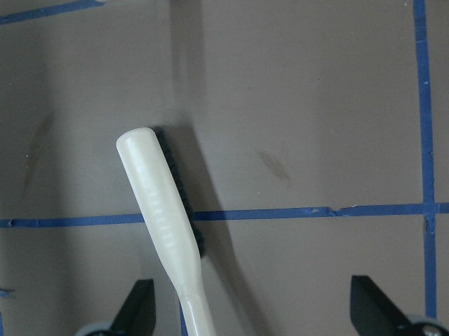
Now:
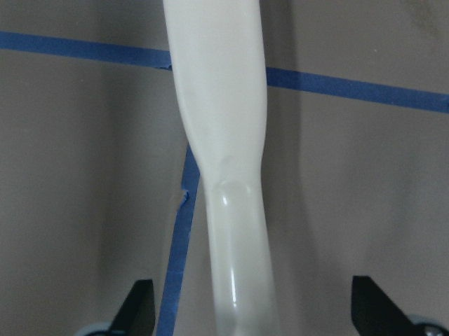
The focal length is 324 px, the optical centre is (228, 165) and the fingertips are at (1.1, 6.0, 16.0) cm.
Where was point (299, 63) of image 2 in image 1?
[222, 206]
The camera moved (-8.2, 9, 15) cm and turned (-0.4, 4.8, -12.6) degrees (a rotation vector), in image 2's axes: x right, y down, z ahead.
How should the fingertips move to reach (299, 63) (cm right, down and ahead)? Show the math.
In image 1: (222, 206)
Lens distortion: small
Corrected for the turn = (222, 206) rotated by (0.4, -4.8, 12.6) degrees = (186, 199)
Parallax in y = 199 - 63 = 136 px
Pixels from centre = 199 - 165 = 34 px
Depth = (focal length · move down - pixels from centre · move ahead) / parallax = (324 · 9 - 34 · 15) / 136 = (2916 - 510) / 136 = 2406 / 136 = 17.7 cm
Right of the camera = (x - centre x) · depth / focal length = (299 - 228) · 17.7 / 324 = 3.9 cm
Down from the camera = (y - centre y) · depth / focal length = (63 - 165) · 17.7 / 324 = -5.6 cm
Offset = (right, down, depth) - fingertips = (3.9, -5.6, 17.7) - (1.1, 6.0, 16.0) = (2.8, -11.6, 1.7) cm
Would closing now pinch that exact spot? no
